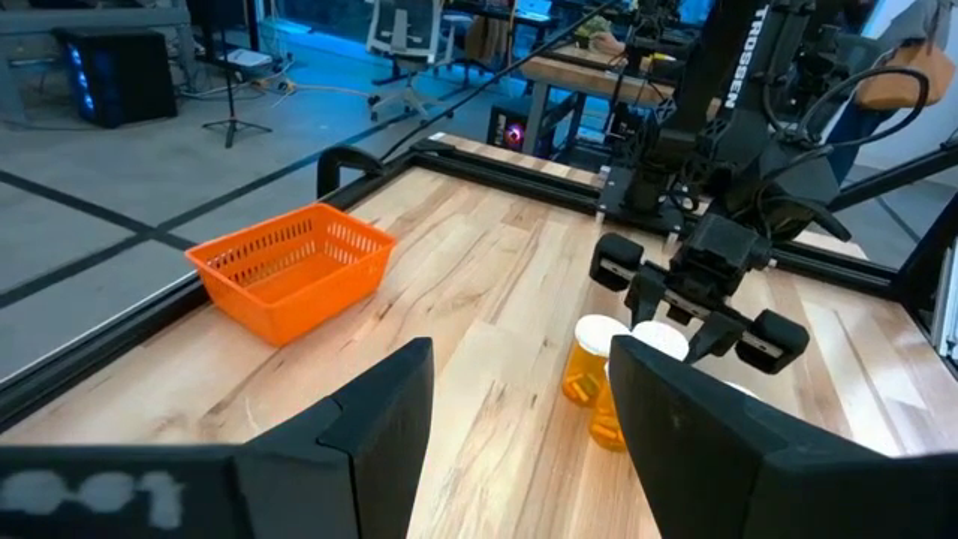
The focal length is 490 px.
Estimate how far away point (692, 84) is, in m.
0.572
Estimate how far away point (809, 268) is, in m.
0.655
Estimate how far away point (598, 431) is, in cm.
37.0
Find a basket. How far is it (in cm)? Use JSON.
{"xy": [297, 267], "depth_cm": 49.4}
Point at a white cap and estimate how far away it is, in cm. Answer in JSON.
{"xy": [596, 328], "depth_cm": 38.2}
